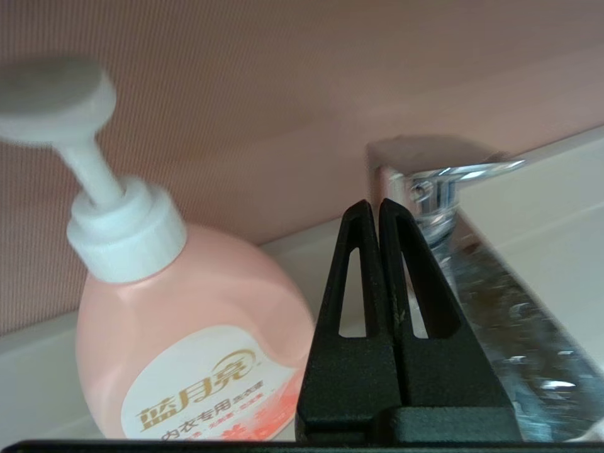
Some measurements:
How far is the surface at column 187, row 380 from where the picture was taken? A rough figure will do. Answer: About 19 cm from the camera.
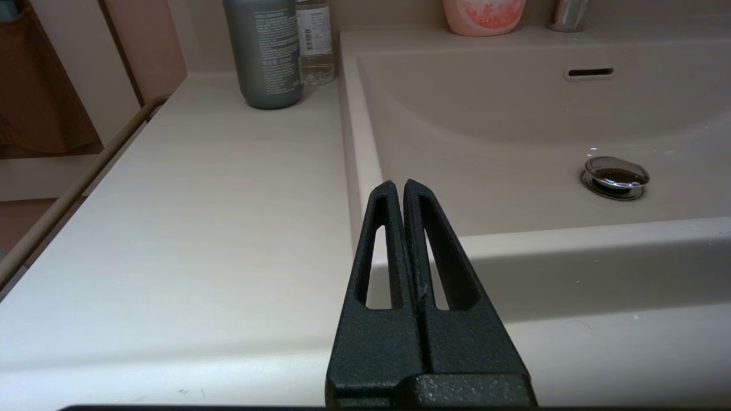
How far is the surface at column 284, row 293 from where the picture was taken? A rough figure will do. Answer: About 25 cm from the camera.
